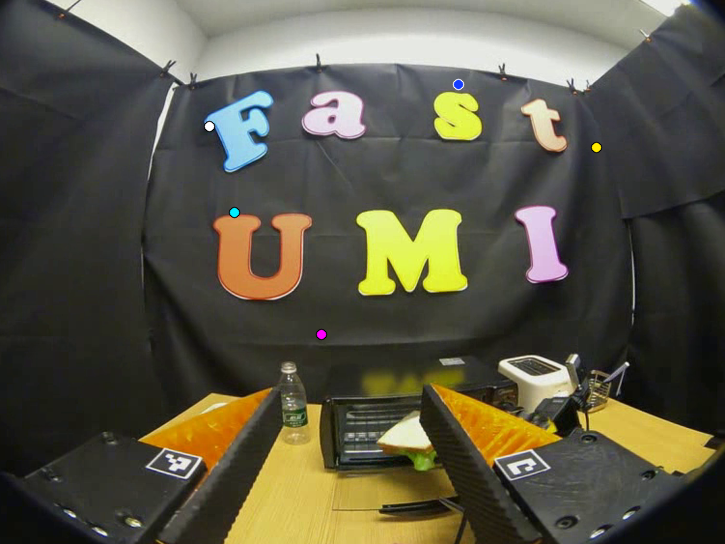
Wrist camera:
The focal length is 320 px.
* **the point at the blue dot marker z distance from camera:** 96.4 centimeters
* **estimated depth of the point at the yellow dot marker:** 84.7 centimeters
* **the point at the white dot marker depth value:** 92.4 centimeters
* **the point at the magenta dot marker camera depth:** 86.8 centimeters
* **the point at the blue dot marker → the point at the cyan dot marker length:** 100.7 centimeters
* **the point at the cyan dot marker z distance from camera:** 90.3 centimeters
